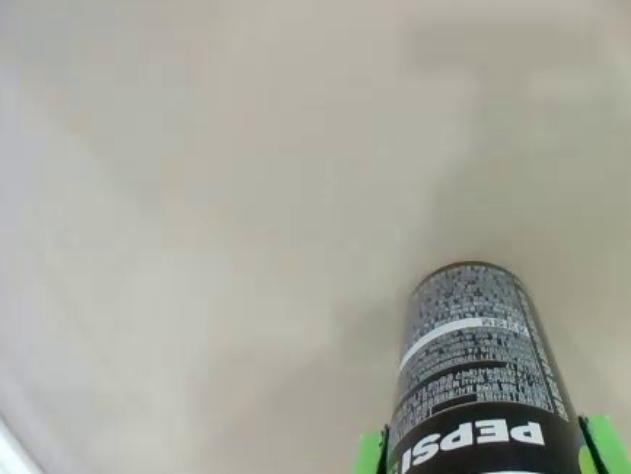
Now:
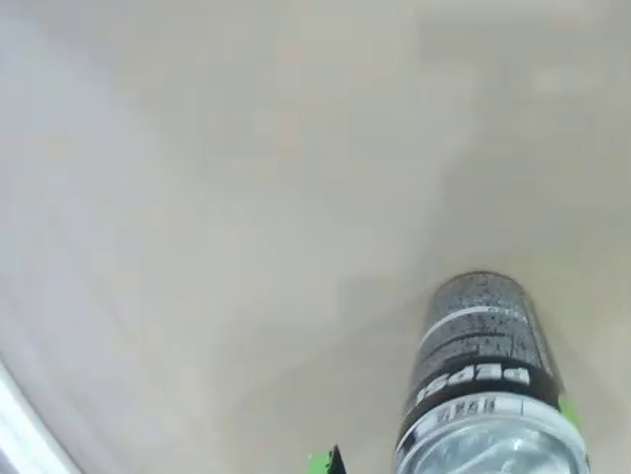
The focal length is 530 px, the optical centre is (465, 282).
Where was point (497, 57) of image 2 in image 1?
[478, 21]
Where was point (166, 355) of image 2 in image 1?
[136, 366]
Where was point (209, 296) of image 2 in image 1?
[175, 301]
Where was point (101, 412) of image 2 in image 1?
[74, 429]
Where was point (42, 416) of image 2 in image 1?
[18, 435]
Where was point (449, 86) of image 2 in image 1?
[426, 55]
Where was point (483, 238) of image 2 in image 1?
[471, 224]
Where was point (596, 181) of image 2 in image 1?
[596, 155]
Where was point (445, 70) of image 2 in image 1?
[420, 38]
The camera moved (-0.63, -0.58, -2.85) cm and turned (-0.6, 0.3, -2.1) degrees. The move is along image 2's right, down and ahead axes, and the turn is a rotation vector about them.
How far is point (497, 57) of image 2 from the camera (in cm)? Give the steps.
Match in image 1: (478, 21)
Lens distortion: too large to triangulate
Estimated depth ~ 22.4 cm
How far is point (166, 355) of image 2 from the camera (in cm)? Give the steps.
Match in image 1: (136, 366)
Lens distortion: too large to triangulate
Estimated depth ~ 26.8 cm
